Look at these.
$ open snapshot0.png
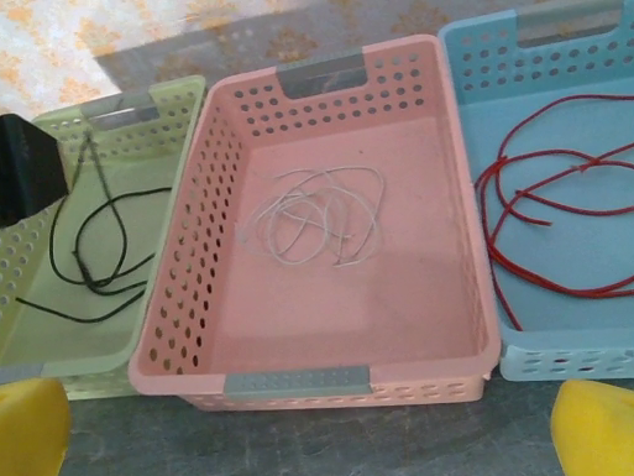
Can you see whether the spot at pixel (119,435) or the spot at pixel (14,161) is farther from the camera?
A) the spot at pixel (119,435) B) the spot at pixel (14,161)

A) the spot at pixel (119,435)

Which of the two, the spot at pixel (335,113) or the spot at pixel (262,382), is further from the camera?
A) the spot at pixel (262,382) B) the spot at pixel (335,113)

B) the spot at pixel (335,113)

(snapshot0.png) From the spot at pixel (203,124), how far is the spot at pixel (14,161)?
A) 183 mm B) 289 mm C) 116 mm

A) 183 mm

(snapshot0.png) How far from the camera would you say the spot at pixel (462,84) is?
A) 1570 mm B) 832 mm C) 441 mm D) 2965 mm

C) 441 mm

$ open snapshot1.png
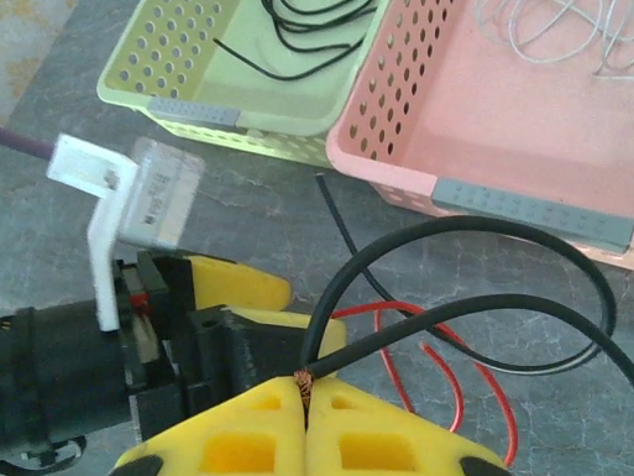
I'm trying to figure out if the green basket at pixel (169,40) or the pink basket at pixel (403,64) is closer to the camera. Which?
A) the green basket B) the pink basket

B) the pink basket

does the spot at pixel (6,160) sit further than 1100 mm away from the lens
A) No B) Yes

A) No

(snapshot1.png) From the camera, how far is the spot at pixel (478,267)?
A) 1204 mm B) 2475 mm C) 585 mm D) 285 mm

D) 285 mm

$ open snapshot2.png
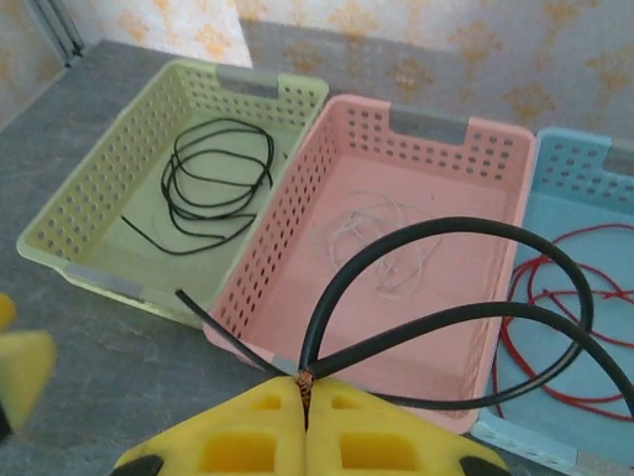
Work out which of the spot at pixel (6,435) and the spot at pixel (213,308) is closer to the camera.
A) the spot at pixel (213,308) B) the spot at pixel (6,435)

B) the spot at pixel (6,435)

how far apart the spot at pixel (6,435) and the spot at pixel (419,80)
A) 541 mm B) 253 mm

A) 541 mm

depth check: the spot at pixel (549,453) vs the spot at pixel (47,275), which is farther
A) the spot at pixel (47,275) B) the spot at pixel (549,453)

A) the spot at pixel (47,275)

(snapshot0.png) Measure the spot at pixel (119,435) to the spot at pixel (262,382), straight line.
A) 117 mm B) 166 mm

B) 166 mm

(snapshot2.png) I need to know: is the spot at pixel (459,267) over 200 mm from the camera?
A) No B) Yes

B) Yes

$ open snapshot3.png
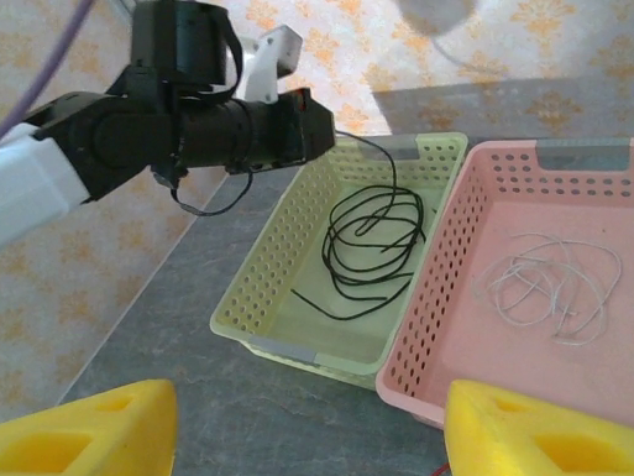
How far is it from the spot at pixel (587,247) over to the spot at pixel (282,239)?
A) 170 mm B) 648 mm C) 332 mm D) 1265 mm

C) 332 mm

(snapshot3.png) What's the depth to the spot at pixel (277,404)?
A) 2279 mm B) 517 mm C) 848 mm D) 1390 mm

B) 517 mm

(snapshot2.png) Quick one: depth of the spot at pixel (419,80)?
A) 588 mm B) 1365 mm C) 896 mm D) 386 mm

A) 588 mm

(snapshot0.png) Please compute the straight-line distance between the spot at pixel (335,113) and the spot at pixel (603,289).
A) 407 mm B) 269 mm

B) 269 mm

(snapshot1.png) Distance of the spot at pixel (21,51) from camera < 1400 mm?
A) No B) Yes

B) Yes

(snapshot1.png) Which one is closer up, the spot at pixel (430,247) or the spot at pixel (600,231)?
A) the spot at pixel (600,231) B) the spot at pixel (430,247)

A) the spot at pixel (600,231)

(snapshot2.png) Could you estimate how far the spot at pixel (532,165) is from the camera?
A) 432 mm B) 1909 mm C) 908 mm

A) 432 mm

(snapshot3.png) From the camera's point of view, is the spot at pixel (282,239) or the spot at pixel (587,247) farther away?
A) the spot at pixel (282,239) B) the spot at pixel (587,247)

A) the spot at pixel (282,239)

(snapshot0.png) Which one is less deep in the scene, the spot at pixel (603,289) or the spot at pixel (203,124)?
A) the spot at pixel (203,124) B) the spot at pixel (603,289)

B) the spot at pixel (603,289)

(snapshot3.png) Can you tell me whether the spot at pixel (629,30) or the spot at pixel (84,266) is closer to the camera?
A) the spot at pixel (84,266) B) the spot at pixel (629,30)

B) the spot at pixel (629,30)

